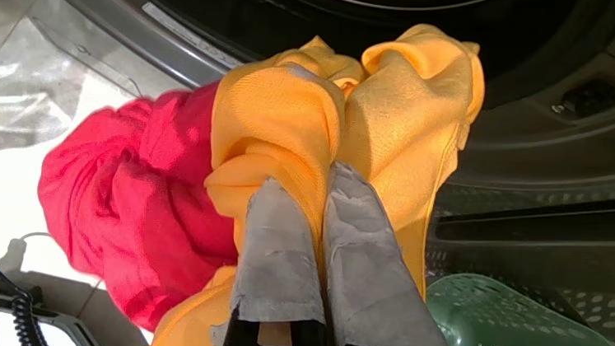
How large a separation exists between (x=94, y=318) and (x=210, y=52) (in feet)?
1.595

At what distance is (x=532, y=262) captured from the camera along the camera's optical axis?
568mm

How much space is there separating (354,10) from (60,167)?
0.343 metres

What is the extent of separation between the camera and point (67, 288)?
800 millimetres

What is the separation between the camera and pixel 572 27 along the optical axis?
0.292 meters

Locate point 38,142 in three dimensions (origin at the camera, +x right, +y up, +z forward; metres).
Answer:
(-0.431, 0.050, 0.825)

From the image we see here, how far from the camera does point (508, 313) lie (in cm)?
71.0

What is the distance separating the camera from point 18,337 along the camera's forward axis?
0.546 meters

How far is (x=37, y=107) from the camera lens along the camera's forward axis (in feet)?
2.723

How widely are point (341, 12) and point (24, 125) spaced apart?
578mm

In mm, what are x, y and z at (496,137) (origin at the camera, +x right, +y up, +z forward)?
(146, 27, 429)

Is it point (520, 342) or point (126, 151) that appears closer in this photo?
point (126, 151)

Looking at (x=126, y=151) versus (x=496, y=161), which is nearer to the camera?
(x=126, y=151)

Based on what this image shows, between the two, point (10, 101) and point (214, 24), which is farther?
point (10, 101)

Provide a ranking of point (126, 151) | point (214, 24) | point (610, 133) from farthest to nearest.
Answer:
point (214, 24) → point (610, 133) → point (126, 151)

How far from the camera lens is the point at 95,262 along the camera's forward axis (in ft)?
0.781

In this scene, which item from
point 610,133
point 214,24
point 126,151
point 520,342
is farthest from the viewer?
point 520,342

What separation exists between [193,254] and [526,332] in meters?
0.648

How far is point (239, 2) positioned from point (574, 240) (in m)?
0.381

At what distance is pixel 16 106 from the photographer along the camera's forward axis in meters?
0.825

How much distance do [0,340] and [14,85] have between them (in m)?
0.445

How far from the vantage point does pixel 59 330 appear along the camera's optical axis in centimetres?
56.3

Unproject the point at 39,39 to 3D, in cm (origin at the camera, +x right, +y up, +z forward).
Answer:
(-43.2, 21.4, 83.7)
